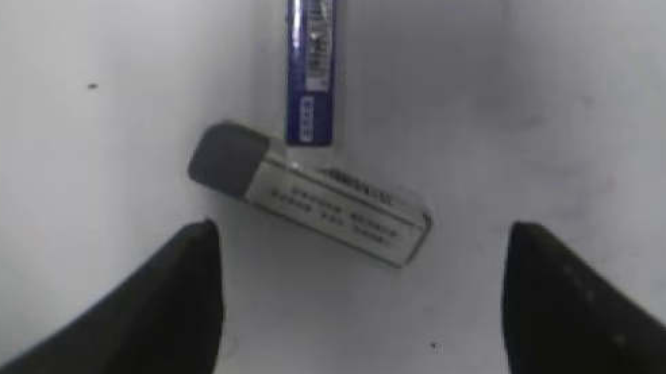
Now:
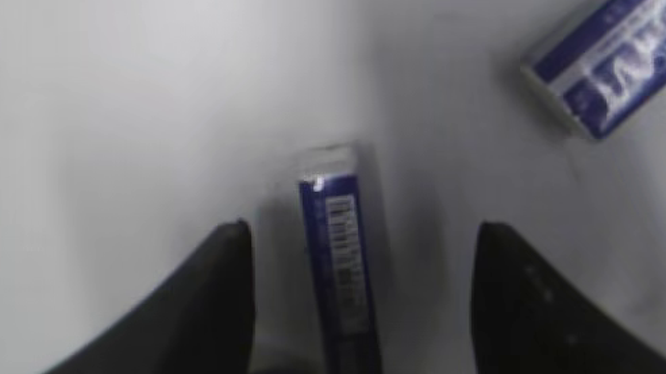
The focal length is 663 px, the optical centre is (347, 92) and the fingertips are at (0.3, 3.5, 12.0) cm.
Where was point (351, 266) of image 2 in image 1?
[321, 36]
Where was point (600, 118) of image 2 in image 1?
out of view
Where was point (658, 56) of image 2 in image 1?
out of view
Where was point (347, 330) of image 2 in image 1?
[310, 86]
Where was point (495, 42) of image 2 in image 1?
out of view
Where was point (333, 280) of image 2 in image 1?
[304, 44]
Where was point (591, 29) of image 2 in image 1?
out of view
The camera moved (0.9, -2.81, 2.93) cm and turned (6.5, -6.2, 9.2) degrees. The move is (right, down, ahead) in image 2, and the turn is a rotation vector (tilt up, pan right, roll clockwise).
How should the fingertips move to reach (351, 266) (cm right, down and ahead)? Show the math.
In image 1: (321, 36)
Lens distortion: small
Without the rotation = (321, 36) rotated by (-6.5, 6.2, -9.2) degrees = (390, 110)
Shift in y = 110 - 266 = -156 px
Pixels from centre = 110 - 92 = 18 px
Depth = (focal length · move down - pixels from centre · move ahead) / shift = (663 · (-2.81) - 18 · 2.93) / (-156) = (-1863.03 - 52.74) / (-156) = -1915.77 / (-156) = 12.3 cm
Right of the camera = (x - centre x) · depth / focal length = (351 - 347) · 12.3 / 663 = 0.1 cm
Down from the camera = (y - centre y) · depth / focal length = (266 - 92) · 12.3 / 663 = 3.2 cm
Offset = (right, down, depth) - fingertips = (0.1, 3.2, 12.3) - (0.3, 3.5, 12.0) = (-0.2, -0.3, 0.3) cm
Is that point where the fingertips would close? yes
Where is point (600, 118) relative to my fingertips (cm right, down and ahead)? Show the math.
In image 1: out of view, so can't triangulate
Depth ≈ 12.5 cm
Right of the camera = (x - centre x) · depth / focal length = (600 - 347) · 12.5 / 663 = 4.8 cm
Down from the camera = (y - centre y) · depth / focal length = (118 - 92) · 12.5 / 663 = 0.5 cm
Offset = (right, down, depth) - fingertips = (4.8, 0.5, 12.5) - (0.3, 3.5, 12.0) = (4.5, -3.0, 0.5) cm
Is that point where the fingertips would close? no
